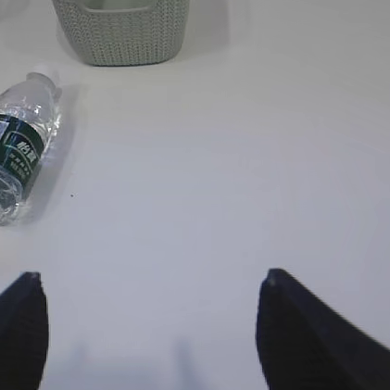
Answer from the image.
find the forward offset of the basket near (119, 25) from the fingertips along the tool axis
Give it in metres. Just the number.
0.405
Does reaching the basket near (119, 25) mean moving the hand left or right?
left
